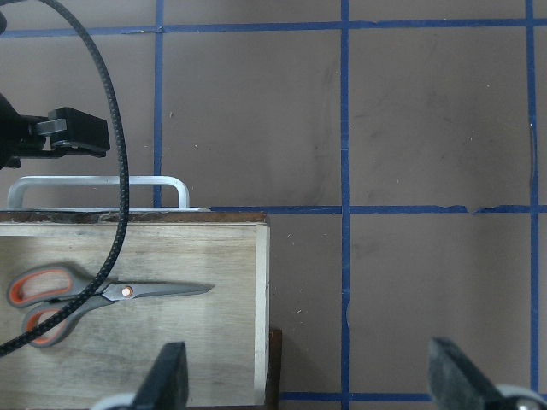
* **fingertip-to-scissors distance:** 32.5 centimeters
